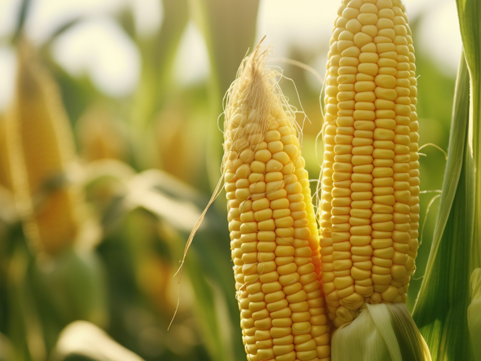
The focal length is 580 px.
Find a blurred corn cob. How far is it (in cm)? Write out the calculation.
Location: (42, 157)
Edge pixels: (26, 41), (53, 253)
Apparent size = sqrt((53 - 26)^2 + (253 - 41)^2) = 214 px
Actual size ≈ 17.0 cm
Distance = focal length * actual size / apparent size = 580 * 17.0 / 214 = 46.1 cm
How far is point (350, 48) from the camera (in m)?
0.218
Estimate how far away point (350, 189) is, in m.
0.217
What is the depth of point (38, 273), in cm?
45.5
